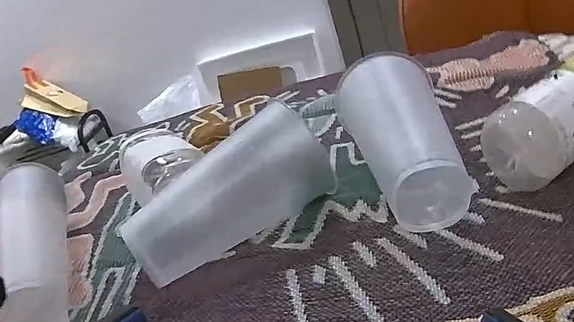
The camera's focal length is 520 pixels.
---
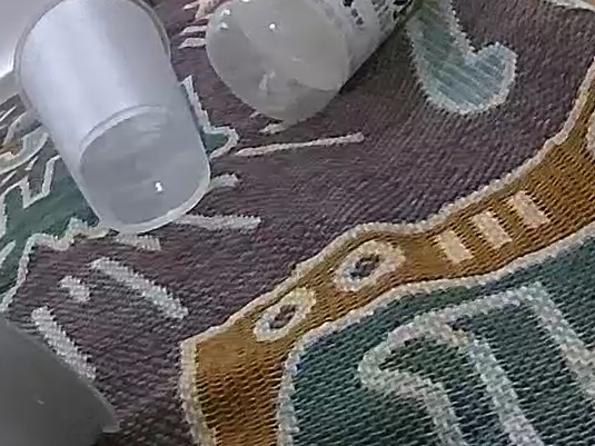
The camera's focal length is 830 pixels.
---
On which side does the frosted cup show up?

Left.

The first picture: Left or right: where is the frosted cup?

Right.

